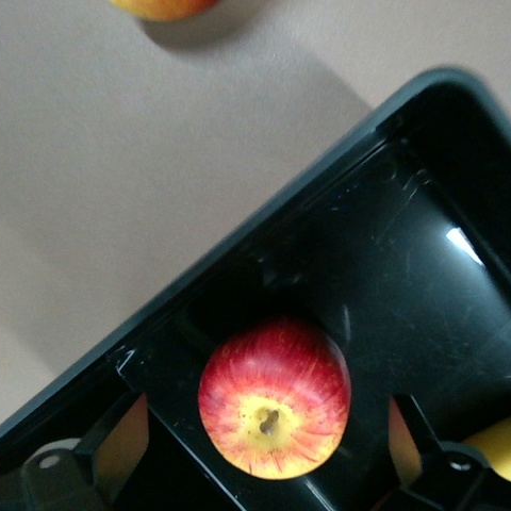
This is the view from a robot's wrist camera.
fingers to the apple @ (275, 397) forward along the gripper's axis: 1.2 cm
